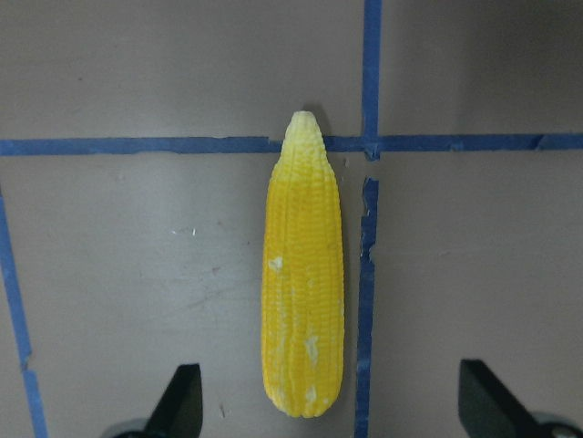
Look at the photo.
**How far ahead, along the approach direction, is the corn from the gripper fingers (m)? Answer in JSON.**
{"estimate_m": 0.072}

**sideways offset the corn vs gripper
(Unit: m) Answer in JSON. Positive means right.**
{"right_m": -0.008}

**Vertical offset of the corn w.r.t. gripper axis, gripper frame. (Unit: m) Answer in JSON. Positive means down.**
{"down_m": -0.013}

